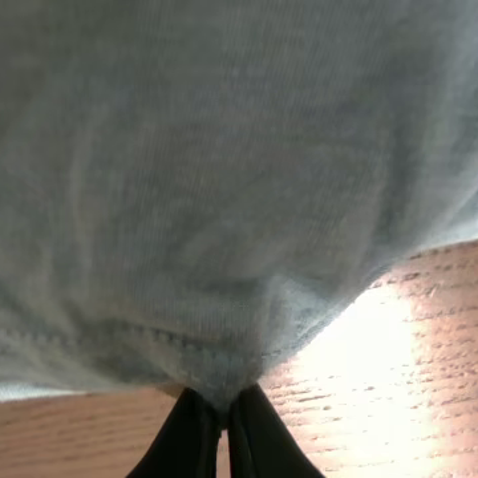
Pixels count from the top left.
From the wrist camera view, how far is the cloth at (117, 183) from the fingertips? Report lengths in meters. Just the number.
0.051
